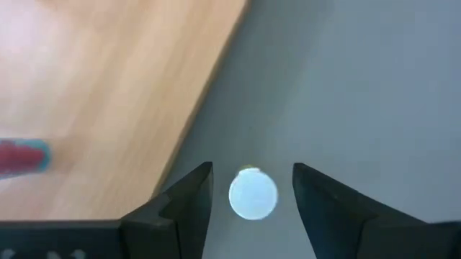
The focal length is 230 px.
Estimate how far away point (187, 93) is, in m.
0.138
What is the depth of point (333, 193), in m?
0.073
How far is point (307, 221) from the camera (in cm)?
8.9
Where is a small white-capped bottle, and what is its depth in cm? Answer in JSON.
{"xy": [253, 194], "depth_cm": 11.5}
